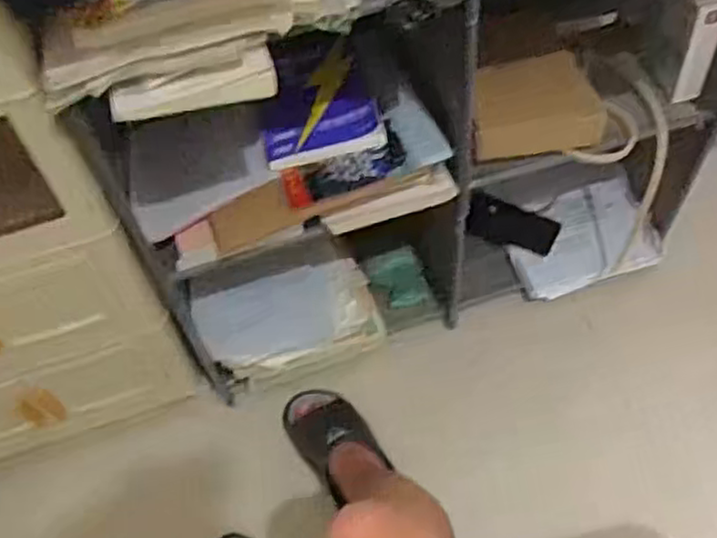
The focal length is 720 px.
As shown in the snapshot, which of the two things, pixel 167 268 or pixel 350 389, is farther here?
pixel 350 389

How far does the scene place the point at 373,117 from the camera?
87.6 cm

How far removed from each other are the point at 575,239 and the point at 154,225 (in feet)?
2.248

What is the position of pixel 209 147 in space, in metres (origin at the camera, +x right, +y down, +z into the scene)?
(-0.181, -0.147, 0.877)

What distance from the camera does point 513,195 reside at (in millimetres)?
1209

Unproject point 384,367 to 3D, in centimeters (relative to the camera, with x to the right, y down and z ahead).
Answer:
(4.1, 15.6, 115.1)

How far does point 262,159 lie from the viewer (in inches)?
34.46

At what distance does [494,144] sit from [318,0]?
447mm

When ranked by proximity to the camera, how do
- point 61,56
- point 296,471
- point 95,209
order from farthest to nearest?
point 296,471 → point 95,209 → point 61,56

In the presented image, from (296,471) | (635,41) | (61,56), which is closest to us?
(61,56)

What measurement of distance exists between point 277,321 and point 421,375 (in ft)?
0.885

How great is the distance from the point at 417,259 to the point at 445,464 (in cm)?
33.5

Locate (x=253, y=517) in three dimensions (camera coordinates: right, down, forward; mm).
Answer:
(-163, 387, 1126)

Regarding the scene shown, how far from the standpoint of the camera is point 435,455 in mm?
1166

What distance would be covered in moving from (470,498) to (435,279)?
35.8 centimetres

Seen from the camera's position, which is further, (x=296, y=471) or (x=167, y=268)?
(x=296, y=471)

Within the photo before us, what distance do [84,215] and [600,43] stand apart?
0.732 meters

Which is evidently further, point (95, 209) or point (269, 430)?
point (269, 430)

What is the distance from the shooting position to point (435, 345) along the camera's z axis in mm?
1166

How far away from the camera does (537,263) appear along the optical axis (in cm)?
116.4

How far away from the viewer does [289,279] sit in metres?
1.033

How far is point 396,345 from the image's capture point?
3.793ft

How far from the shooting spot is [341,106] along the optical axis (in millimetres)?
896
